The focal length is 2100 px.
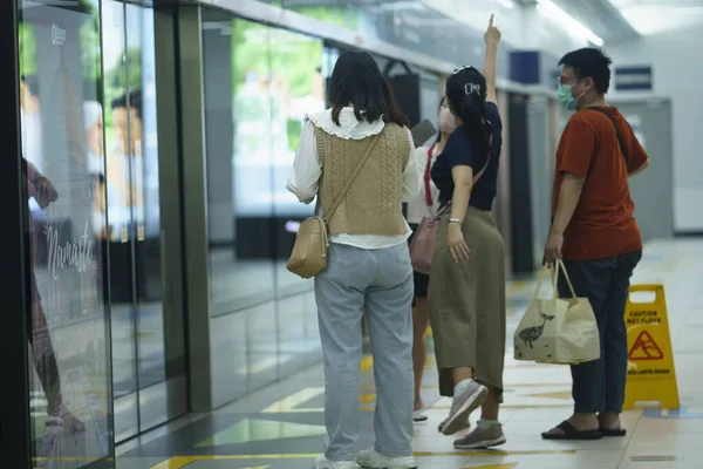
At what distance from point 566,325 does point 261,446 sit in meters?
1.66

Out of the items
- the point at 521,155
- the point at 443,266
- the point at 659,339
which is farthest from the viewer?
the point at 521,155

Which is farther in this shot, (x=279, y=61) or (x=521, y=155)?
(x=521, y=155)

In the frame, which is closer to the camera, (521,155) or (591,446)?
(591,446)

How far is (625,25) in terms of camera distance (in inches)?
1578

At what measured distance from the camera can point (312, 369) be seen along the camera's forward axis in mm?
14026

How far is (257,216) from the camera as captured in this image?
13.1m

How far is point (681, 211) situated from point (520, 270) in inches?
612

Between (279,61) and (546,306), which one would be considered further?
(279,61)

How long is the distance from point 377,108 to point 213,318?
377cm

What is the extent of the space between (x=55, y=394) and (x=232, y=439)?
2663mm

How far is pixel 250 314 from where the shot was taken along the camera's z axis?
12522 millimetres

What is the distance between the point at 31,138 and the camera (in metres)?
7.11

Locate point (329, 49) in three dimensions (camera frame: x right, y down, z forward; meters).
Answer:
(-0.15, -1.32, 14.98)

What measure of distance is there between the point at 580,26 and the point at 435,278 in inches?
1077

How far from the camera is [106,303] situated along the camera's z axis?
25.8ft

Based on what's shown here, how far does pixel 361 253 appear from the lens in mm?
7836

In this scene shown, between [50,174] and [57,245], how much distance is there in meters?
0.26

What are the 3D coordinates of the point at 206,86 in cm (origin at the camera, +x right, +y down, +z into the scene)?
(-79, -81, 1153)

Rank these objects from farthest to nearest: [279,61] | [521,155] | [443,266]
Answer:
[521,155] > [279,61] > [443,266]

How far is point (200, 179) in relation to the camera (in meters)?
11.2

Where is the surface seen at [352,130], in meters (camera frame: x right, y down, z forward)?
(0.00, -0.39, 7.84)

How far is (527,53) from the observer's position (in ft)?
91.4
